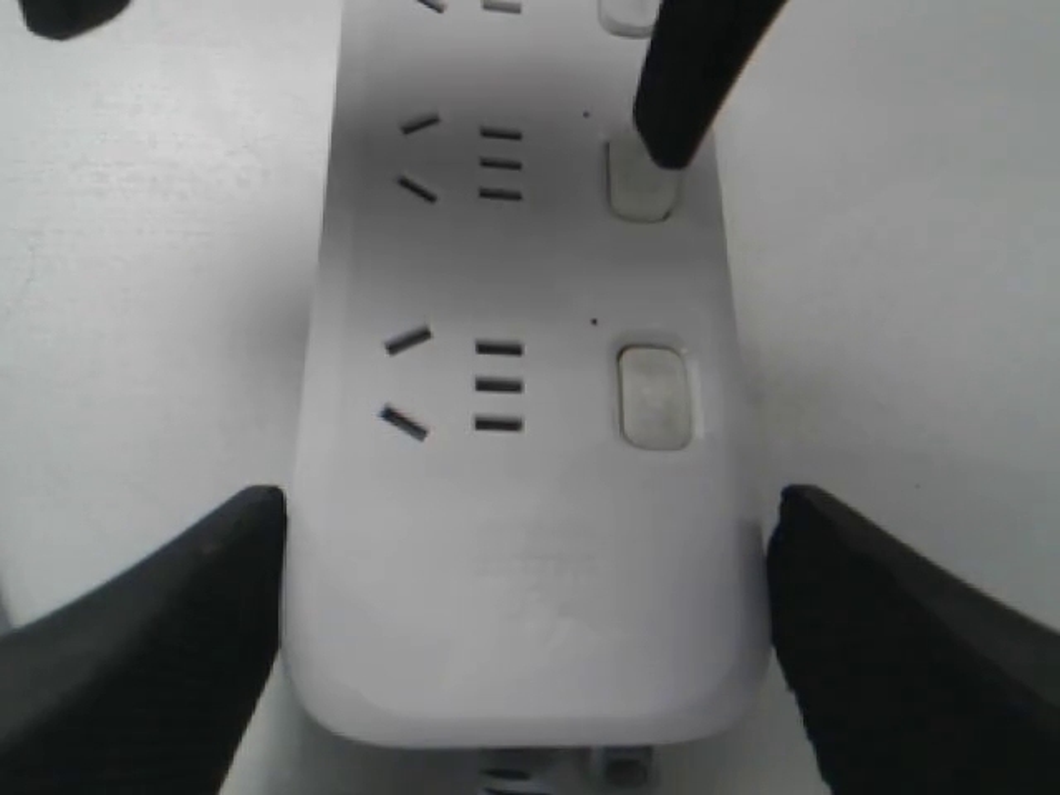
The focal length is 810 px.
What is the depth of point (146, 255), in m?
0.159
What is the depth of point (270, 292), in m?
0.158
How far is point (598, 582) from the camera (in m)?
0.109
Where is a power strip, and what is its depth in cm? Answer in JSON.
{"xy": [524, 563], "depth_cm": 10.8}
